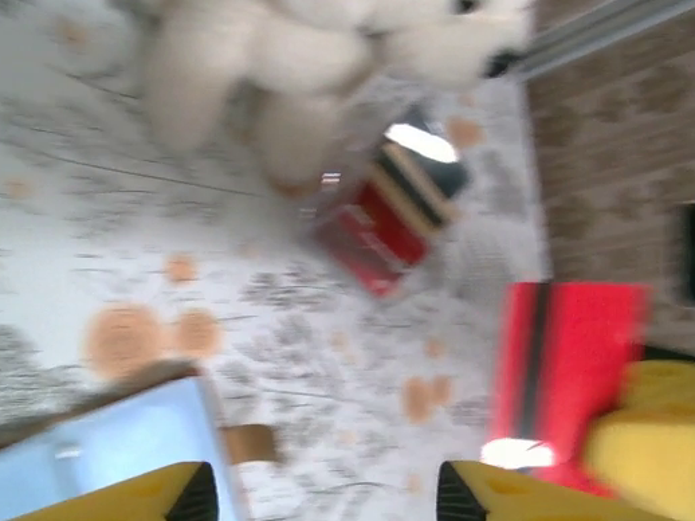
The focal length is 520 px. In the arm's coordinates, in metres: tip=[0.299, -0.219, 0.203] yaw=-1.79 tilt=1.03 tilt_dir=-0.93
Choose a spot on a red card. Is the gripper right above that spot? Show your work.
Red card: pixel (561, 360)
Going straight down, the gripper lands at: (7, 458)
Error right in the image ≈ 0.073 m
Error up in the image ≈ 0.027 m
Image right, in the arm's axes = (cos(yaw), sin(yaw)) = (cos(-1.79), sin(-1.79)) = (-0.217, -0.976)
Image up, in the arm's axes = (-sin(yaw), cos(yaw)) = (0.976, -0.217)
Move = error right × image right + error up × image up = 0.073 × (-0.217, -0.976) + 0.027 × (0.976, -0.217) = (0.011, -0.077) m
New position = tip + move = (0.299, -0.219) + (0.011, -0.077) = (0.310, -0.296) m
Distance to move = √(0.011² + (-0.077)²) = 0.078 m
Lined up (within 0.02 m)? 0.078 ≥ 0.02, so no
